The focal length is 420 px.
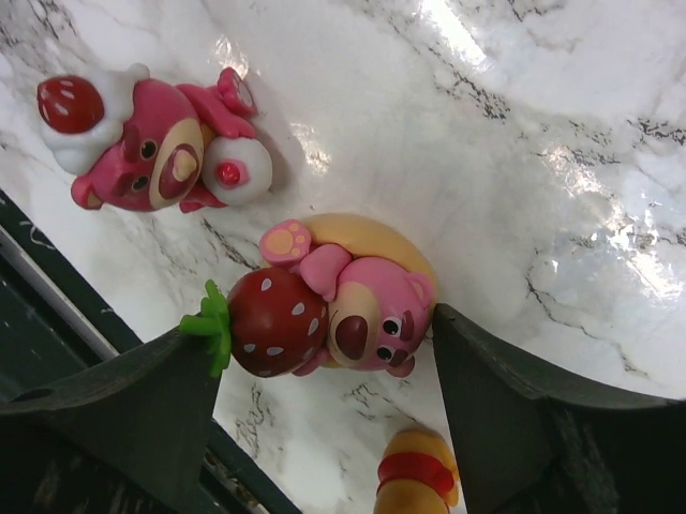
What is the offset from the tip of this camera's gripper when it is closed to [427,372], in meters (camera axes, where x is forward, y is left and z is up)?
(0.012, -0.037, -0.024)

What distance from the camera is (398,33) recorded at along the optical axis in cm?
12.7

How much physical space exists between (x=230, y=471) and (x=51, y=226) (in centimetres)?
14.1

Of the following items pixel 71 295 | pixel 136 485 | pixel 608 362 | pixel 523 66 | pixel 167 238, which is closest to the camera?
pixel 136 485

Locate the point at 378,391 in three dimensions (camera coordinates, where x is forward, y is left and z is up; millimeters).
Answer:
(169, -13, -53)

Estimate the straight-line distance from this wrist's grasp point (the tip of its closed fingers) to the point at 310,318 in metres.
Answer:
0.031

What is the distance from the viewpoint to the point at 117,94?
9.6 cm

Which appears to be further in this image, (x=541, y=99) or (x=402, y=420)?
(x=402, y=420)

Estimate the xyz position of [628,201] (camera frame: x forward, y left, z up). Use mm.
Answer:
(127, -87, 18)

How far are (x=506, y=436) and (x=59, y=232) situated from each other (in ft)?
0.622

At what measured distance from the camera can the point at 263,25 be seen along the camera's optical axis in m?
0.134

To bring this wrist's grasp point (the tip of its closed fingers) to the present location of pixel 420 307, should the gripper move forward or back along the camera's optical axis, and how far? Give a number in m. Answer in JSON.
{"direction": "back", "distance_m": 0.021}

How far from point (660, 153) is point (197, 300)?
0.557ft

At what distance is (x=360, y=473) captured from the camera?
7.30 inches

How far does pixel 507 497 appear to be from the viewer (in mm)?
77

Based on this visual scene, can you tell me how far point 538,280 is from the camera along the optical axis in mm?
141

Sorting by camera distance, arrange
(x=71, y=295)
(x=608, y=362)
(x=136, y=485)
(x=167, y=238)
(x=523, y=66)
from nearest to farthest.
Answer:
(x=136, y=485) → (x=523, y=66) → (x=608, y=362) → (x=167, y=238) → (x=71, y=295)

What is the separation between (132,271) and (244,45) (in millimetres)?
103

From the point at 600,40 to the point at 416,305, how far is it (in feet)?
0.298

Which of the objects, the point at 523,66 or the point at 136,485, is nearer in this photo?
the point at 136,485

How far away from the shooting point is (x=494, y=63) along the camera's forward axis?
124 millimetres

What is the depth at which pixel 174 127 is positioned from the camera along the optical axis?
4.23 inches

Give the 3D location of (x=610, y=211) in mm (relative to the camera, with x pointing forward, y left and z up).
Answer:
(129, -82, 15)

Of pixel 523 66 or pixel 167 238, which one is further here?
pixel 167 238

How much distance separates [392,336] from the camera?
123 millimetres

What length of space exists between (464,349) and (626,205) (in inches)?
2.90

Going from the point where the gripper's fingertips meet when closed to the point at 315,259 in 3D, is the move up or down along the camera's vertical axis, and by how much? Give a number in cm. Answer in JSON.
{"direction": "up", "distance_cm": 1.9}
